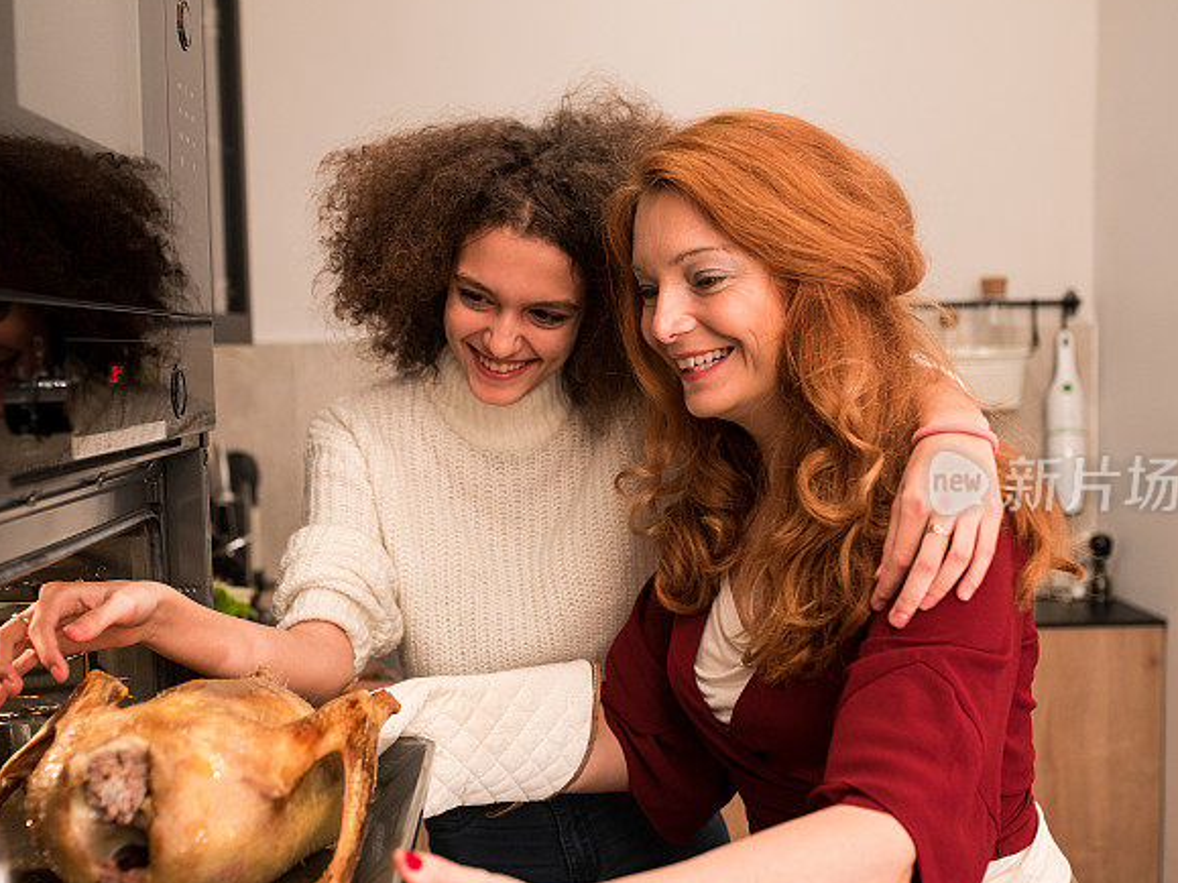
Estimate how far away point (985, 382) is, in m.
2.791
